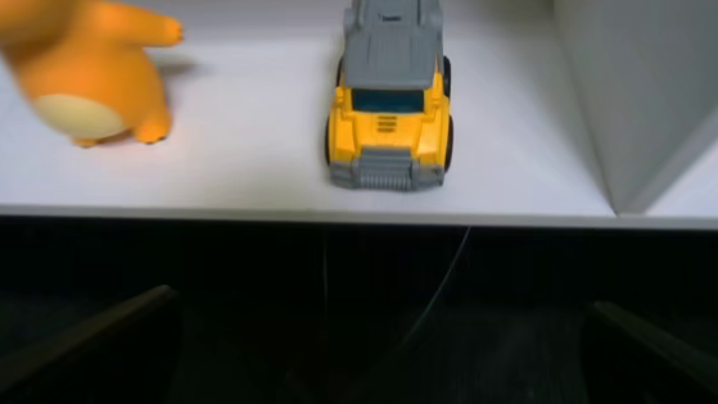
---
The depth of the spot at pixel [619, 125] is 0.203 m.
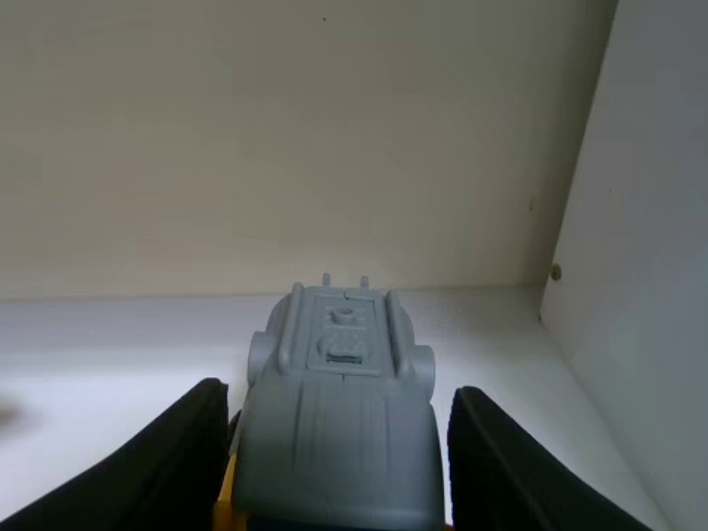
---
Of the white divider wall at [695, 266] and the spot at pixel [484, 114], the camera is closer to the white divider wall at [695, 266].
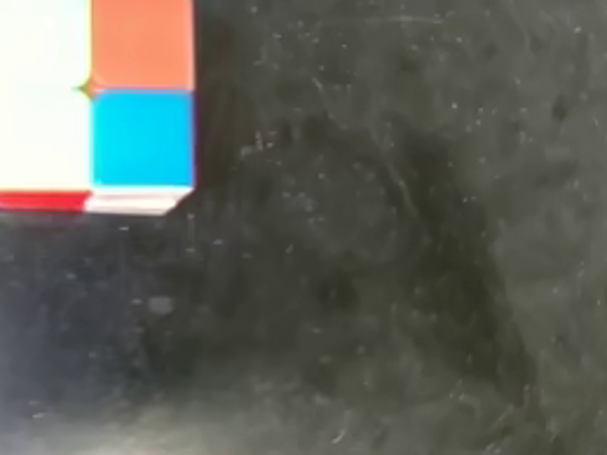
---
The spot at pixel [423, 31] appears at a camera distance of 0.268 m.
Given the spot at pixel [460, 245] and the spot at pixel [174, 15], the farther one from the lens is the spot at pixel [460, 245].
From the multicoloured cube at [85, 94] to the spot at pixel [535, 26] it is 0.168 m.
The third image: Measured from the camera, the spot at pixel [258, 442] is 0.237 m away.
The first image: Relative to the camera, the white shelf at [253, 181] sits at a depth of 0.229 m.
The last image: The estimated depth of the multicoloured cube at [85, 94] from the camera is 0.185 m.
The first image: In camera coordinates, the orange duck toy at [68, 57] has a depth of 0.189 m.
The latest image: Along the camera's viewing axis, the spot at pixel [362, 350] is 0.250 m out.
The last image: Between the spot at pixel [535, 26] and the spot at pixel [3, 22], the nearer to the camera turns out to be the spot at pixel [3, 22].
